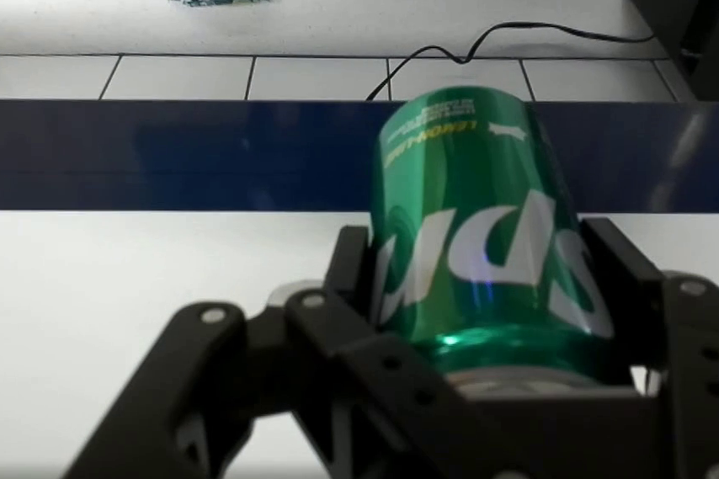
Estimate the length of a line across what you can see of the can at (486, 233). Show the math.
Real span ~ 4.9 cm
Endpoints: (373, 233), (577, 233)
Span in pixels = 577 - 373 = 204 px
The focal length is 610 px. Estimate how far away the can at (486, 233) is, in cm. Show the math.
Distance from the camera = focal length * real span / span in pixels = 610 * 4.9 / 204 = 14.7 cm
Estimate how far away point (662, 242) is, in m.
0.248
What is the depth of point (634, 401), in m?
0.093
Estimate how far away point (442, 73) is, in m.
0.916
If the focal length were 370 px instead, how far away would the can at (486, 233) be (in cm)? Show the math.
Distance from the camera = focal length * real span / span in pixels = 370 * 4.9 / 204 = 8.9 cm
